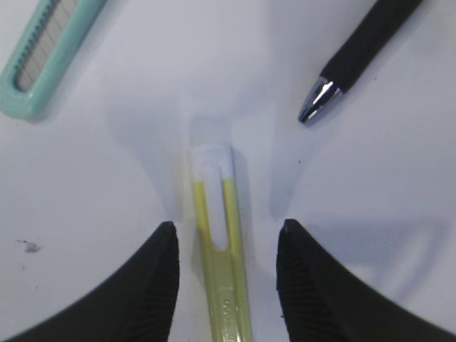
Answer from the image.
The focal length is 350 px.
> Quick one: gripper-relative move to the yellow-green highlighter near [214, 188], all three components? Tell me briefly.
Should be 0.4 centimetres left, 1.4 centimetres up and 0.5 centimetres forward.
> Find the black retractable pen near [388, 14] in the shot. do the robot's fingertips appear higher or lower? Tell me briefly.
In the shot, the robot's fingertips appear lower than the black retractable pen near [388, 14].
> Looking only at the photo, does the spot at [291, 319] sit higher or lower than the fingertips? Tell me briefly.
The spot at [291, 319] is lower in the photo.
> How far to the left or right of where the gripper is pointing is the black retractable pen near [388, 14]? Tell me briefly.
Around 5.3 centimetres right.
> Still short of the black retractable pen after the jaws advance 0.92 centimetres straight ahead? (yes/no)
Yes.
